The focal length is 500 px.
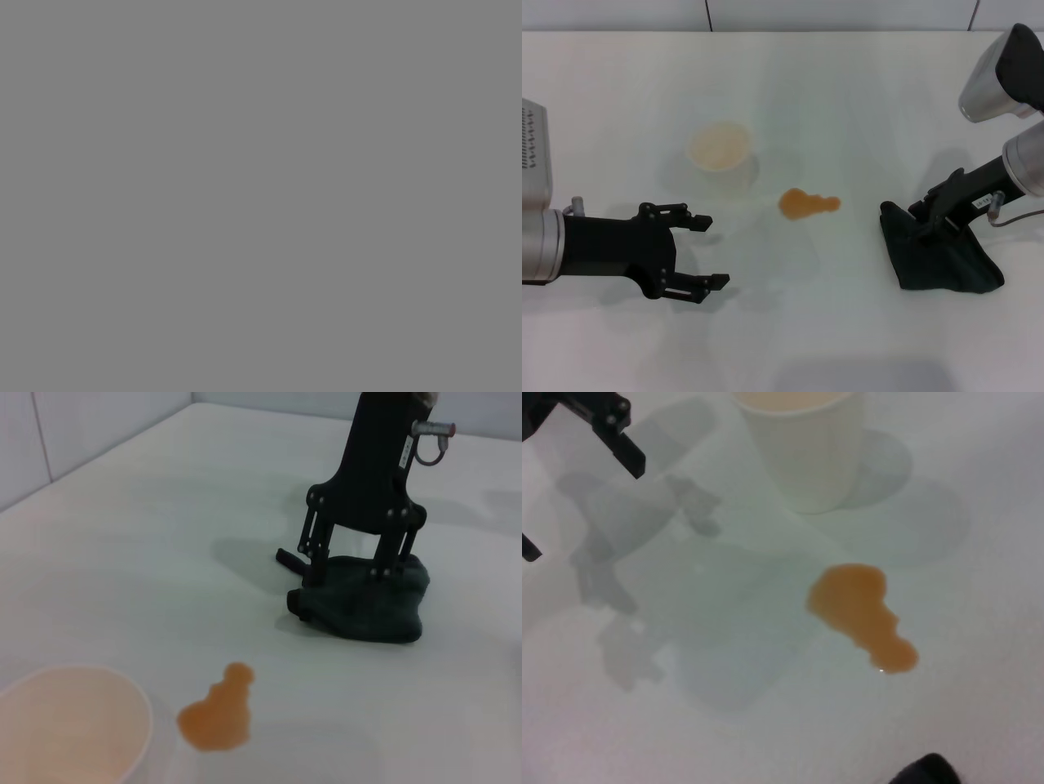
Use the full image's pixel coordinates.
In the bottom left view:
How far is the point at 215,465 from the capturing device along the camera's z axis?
648mm

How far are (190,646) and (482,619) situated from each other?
9.16 inches

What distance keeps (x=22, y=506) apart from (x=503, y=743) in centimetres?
49.3

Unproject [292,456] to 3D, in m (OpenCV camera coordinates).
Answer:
(0.050, -0.185, 0.686)

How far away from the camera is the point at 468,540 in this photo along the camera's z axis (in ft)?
1.661

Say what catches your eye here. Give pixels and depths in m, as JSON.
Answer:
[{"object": "cloth", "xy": [350, 566], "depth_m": 0.427}]

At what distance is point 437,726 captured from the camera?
311 mm

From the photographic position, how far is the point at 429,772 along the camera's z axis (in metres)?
0.283

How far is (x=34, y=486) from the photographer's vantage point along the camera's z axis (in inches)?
22.05

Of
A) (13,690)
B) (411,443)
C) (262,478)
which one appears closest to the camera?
(13,690)

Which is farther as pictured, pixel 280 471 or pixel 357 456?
pixel 280 471

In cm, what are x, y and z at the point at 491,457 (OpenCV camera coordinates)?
(33.0, -18.8, 70.6)

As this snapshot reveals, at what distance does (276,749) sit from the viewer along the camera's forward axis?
11.50 inches

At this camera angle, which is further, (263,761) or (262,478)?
(262,478)

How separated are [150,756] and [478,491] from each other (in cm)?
50.8

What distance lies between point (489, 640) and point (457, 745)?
0.112m

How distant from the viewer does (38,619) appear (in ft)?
1.255

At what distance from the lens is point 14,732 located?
22.5 centimetres
